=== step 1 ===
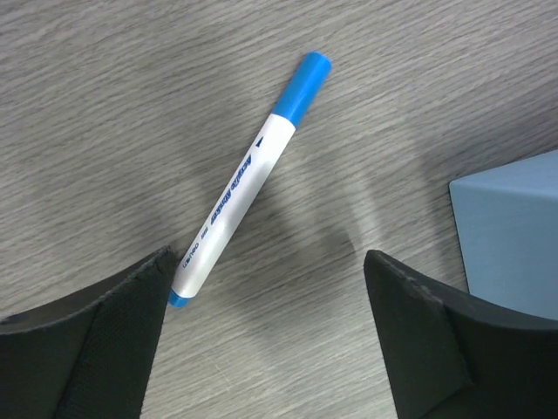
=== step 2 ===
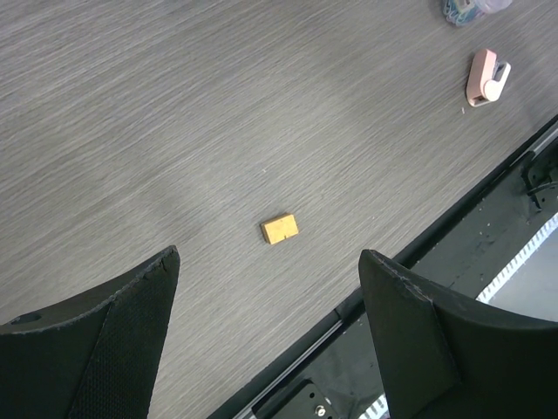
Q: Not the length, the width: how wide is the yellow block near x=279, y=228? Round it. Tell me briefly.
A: About 1 inch across.
